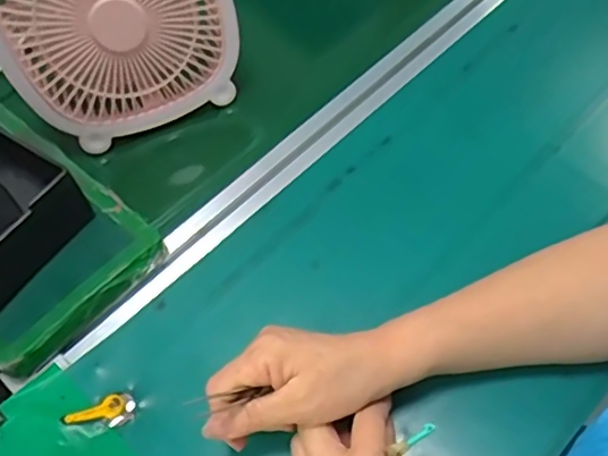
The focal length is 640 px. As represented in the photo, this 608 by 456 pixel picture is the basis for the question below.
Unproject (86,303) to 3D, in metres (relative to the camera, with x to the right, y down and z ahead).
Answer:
(-0.162, 0.058, 0.505)

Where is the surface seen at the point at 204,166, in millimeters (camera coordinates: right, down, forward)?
(-104, -65, 711)

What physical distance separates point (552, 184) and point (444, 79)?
0.149 meters

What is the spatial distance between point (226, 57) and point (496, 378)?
36.8cm

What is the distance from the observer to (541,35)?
0.642 m

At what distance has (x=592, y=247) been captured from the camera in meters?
0.425

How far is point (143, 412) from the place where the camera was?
47.5 centimetres

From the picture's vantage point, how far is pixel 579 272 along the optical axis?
1.368 ft

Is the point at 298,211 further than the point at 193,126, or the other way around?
the point at 193,126

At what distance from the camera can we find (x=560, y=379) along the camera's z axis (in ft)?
1.433

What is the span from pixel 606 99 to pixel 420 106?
7.63 inches

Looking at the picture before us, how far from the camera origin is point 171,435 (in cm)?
46.6

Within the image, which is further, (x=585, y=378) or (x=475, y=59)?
(x=475, y=59)

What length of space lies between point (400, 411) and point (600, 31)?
436 millimetres

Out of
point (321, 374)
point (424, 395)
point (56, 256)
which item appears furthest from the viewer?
point (56, 256)

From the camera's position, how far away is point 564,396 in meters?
0.438

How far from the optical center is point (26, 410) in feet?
1.564

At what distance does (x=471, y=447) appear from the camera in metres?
0.453

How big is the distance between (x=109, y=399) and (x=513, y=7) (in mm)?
536

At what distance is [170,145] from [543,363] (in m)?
0.410

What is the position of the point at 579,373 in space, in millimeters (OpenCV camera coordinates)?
(195, 103, 434)

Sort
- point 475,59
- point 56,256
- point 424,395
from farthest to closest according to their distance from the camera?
point 475,59 > point 56,256 > point 424,395

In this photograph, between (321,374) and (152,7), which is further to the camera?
(152,7)
